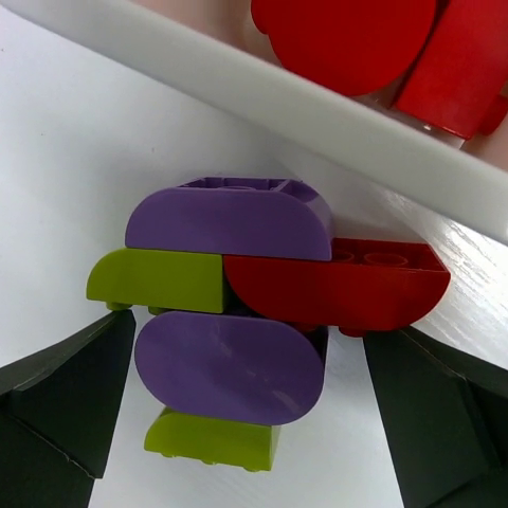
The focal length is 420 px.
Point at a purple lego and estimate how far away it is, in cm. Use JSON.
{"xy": [224, 367], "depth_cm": 12.3}
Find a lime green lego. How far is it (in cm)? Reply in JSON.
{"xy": [178, 434], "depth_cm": 14.3}
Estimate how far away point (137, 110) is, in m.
0.147
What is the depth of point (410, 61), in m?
0.091
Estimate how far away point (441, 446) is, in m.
0.090
